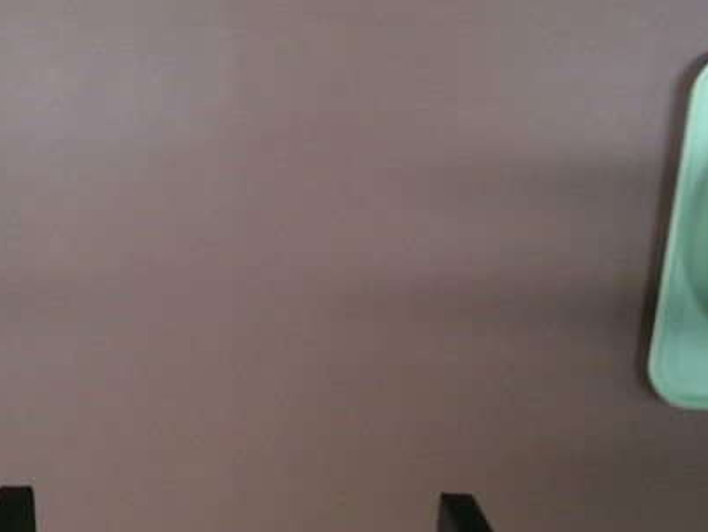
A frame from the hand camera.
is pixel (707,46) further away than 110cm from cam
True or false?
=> False
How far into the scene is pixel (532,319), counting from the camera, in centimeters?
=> It's about 53.6cm away.
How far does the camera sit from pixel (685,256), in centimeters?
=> That's 52.3cm.
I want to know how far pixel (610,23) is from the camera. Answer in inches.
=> The depth is 19.5in.
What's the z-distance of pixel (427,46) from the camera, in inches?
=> Roughly 19.4in.
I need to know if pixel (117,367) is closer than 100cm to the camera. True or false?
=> True
